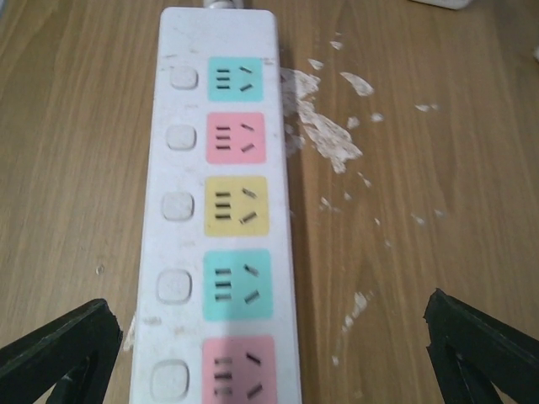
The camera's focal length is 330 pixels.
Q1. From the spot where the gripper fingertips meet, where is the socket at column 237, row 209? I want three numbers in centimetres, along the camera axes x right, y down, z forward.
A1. -1.9, -2.9, 8.2

